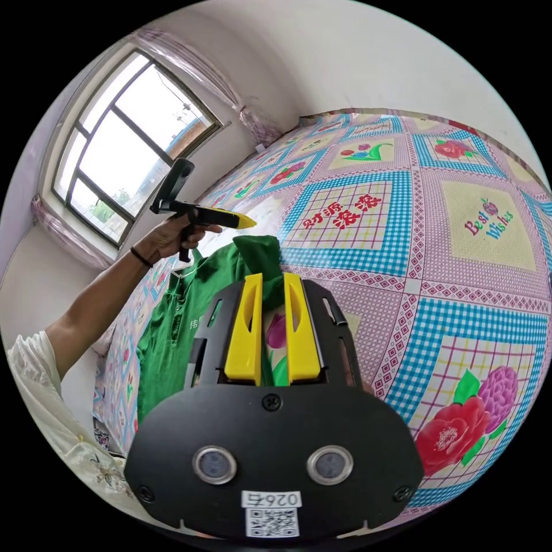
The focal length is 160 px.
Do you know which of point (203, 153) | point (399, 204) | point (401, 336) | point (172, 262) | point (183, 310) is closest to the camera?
point (401, 336)

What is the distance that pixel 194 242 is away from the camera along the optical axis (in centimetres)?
29.5

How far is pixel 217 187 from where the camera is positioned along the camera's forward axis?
118.2cm

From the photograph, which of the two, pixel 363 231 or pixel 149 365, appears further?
pixel 149 365

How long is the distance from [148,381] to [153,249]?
47.0 cm

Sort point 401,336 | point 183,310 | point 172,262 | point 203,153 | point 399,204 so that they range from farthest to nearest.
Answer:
point 203,153
point 172,262
point 183,310
point 399,204
point 401,336

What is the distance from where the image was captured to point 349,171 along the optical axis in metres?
0.333

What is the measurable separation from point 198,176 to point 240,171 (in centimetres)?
55.7

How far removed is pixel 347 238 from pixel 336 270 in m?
0.062

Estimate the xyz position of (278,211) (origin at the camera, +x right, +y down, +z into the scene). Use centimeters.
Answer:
(0.6, -18.6, 41.4)

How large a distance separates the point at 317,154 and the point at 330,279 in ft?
1.769

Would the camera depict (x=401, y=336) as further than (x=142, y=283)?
No

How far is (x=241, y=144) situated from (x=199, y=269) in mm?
1387

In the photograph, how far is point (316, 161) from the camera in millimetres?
456

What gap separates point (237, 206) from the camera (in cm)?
62.4

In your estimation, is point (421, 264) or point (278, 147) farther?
point (278, 147)

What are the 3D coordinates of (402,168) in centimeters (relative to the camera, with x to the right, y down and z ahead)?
(27.5, -24.4, 23.7)

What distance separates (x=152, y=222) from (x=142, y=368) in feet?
5.360

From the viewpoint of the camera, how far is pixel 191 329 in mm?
370

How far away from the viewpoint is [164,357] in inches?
15.36

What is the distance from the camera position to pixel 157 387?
13.72 inches

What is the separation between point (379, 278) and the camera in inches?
7.47

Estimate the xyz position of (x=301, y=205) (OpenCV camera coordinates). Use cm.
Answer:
(6.3, -18.5, 37.0)
